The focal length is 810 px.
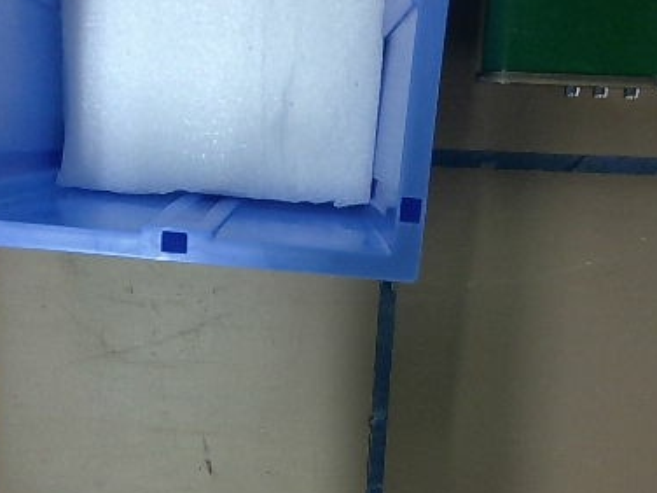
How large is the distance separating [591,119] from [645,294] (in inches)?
4.20

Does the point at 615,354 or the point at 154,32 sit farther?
the point at 615,354

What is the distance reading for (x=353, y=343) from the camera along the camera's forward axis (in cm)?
47.7

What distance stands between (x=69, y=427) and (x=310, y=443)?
0.478 ft

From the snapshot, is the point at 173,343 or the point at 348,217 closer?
the point at 348,217

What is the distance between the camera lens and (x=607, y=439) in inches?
19.33

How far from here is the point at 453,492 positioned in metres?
0.49

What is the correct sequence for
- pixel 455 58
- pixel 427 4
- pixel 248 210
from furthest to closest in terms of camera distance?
pixel 455 58 → pixel 248 210 → pixel 427 4

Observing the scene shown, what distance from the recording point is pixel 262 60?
42.0cm

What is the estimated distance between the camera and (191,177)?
42.6cm

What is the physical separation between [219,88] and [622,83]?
19.7 centimetres

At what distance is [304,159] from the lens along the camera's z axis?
0.43 meters

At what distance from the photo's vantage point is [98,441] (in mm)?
480

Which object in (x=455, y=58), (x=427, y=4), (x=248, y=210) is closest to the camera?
(x=427, y=4)

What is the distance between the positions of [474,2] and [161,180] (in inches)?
7.67

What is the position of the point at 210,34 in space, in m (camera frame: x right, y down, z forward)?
(-0.060, -0.108, 0.417)

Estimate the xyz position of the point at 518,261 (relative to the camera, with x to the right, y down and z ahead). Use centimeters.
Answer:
(10.9, 0.9, 47.4)

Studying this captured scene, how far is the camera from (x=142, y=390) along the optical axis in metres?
0.48

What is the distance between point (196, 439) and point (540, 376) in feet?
0.69

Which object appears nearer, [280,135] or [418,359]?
[280,135]

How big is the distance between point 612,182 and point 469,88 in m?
0.10

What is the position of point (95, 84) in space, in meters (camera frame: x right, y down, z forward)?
(-0.120, -0.083, 0.417)

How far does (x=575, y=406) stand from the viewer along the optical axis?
0.49m
